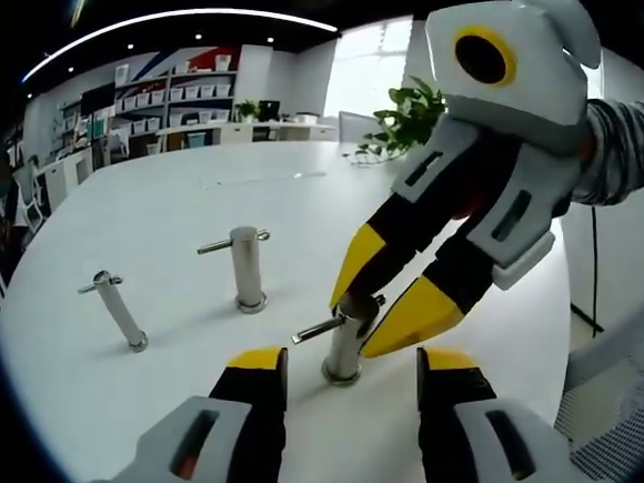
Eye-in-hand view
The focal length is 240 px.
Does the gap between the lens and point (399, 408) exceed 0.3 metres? Nope.
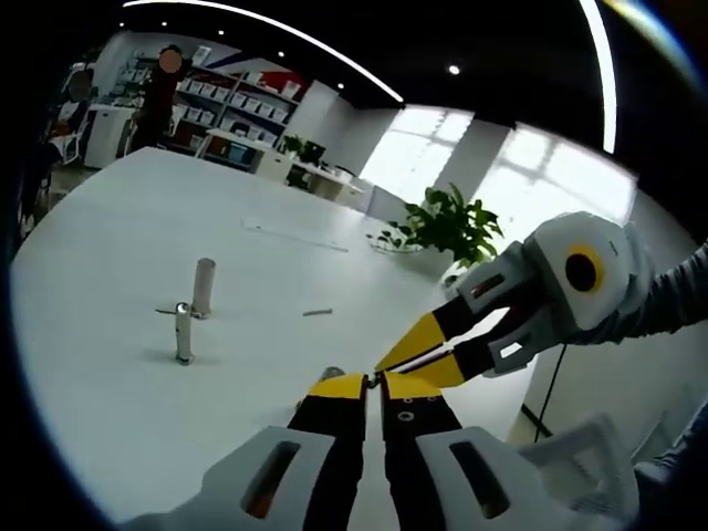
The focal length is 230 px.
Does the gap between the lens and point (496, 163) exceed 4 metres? Nope.
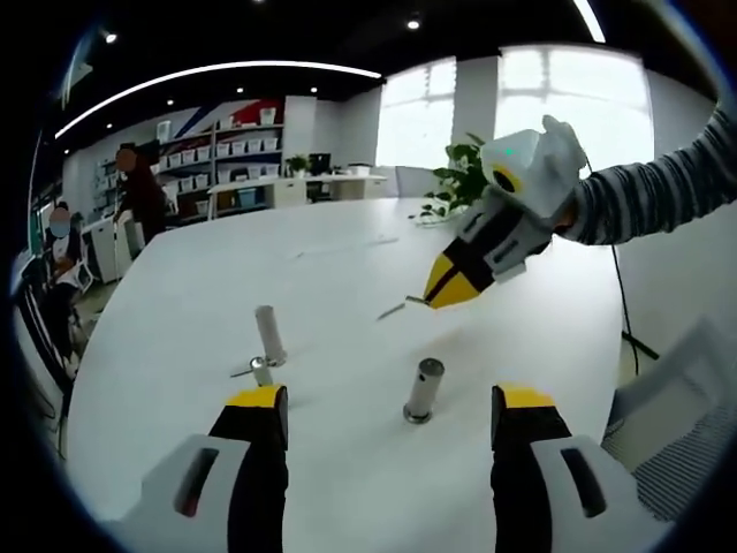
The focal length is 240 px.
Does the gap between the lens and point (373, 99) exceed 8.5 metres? Nope.
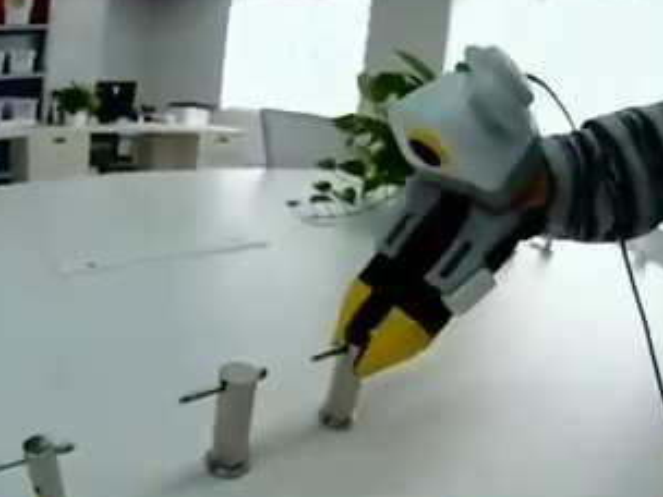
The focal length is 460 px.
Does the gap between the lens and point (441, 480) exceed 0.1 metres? Yep.
